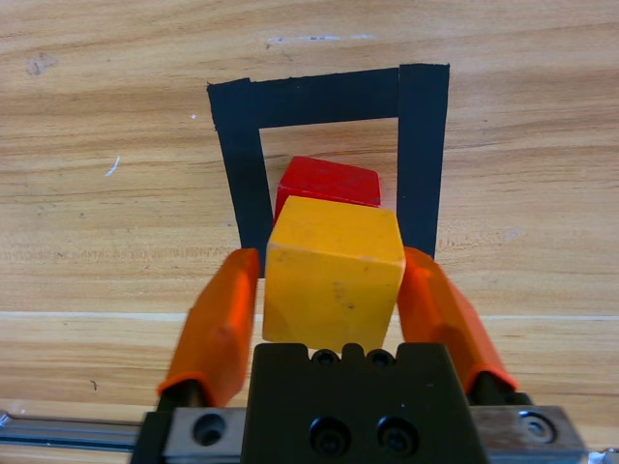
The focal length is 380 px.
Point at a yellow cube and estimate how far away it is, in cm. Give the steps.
Location: (334, 273)
Edge pixels: (266, 266), (398, 286)
Apparent span = √((398 - 266)² + (286 - 266)²) = 134 px
Actual span ≈ 4.0 cm
Depth = focal length × actual span / apparent span = 380 × 4.0 / 134 = 11.3 cm
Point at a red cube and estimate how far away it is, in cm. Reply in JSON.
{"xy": [310, 178], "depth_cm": 15.4}
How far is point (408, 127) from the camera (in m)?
0.17
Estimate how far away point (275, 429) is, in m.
0.07
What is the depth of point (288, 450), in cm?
6.2
